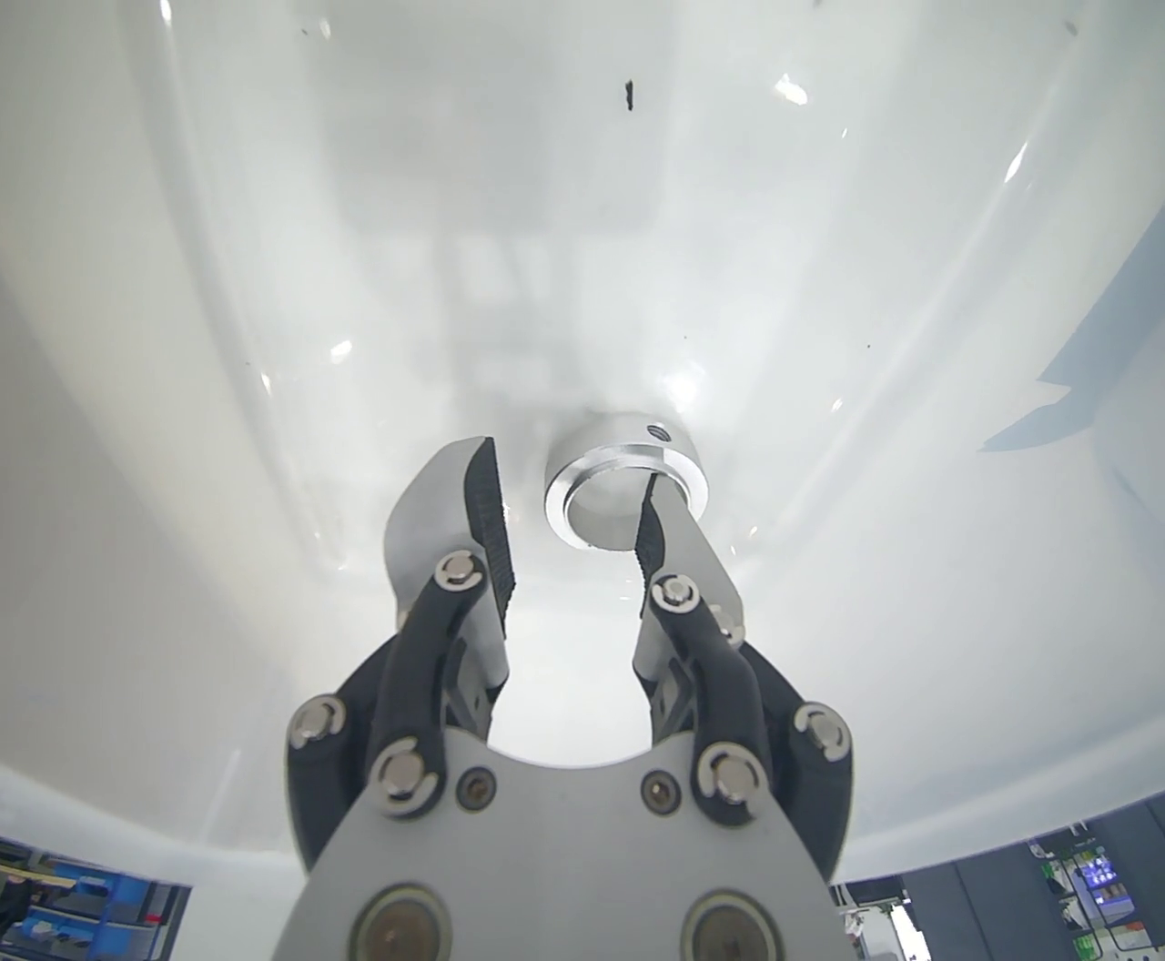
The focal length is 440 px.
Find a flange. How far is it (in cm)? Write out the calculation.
Location: (601, 469)
Endpoints: (546, 515), (694, 446)
Size in pixels = sqrt((694 - 546)^2 + (515 - 446)^2) = 163 px
Actual size: about 4.7 cm
Depth = focal length * actual size / size in pixels = 440 * 4.7 / 163 = 12.7 cm
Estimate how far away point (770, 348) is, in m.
0.11
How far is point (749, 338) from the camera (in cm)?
11.1
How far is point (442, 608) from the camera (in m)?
0.08
